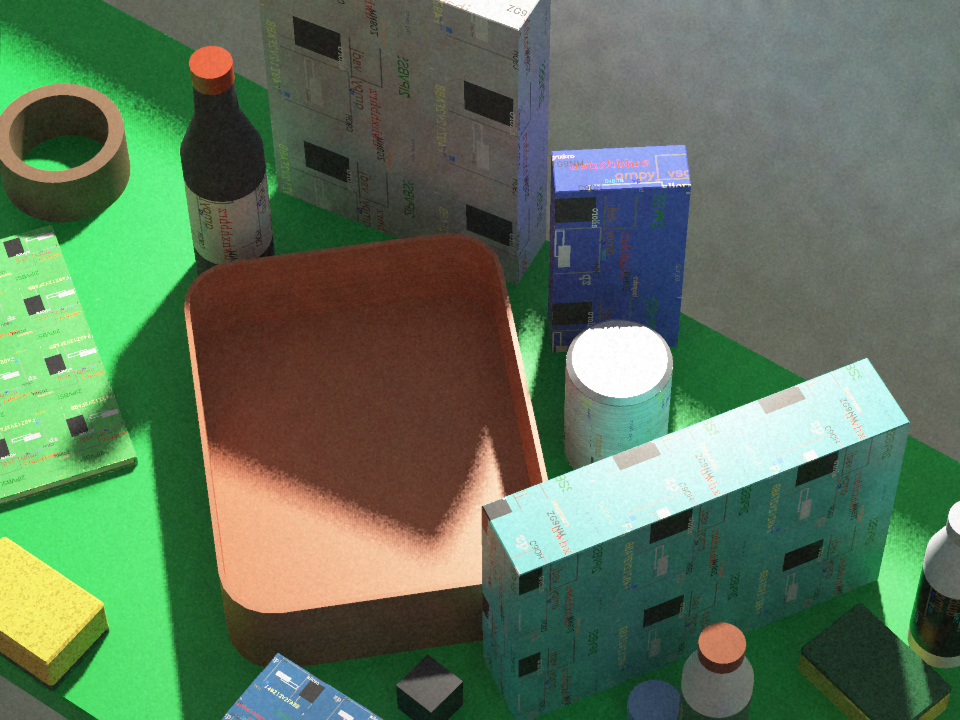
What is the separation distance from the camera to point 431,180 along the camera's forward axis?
6.804ft

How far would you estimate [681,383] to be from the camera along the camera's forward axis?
2.072 meters

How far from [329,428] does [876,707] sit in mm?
448

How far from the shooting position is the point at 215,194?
2.021 metres

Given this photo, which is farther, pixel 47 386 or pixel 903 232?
pixel 903 232

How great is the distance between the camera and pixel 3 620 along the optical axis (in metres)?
1.914

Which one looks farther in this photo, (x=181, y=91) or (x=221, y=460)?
(x=181, y=91)

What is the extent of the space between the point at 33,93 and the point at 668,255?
52.7cm

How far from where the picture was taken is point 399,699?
190.2 centimetres

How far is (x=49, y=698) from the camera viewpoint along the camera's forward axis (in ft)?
6.352

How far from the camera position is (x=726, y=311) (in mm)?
2448

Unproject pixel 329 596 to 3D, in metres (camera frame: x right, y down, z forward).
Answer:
(-0.105, 0.165, 1.964)

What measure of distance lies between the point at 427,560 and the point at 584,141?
544 mm

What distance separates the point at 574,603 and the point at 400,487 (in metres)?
0.248

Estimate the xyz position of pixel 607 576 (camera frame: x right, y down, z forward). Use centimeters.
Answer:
(8.1, 13.8, 179.9)

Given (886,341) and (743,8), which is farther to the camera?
(886,341)

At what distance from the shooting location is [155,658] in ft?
6.362
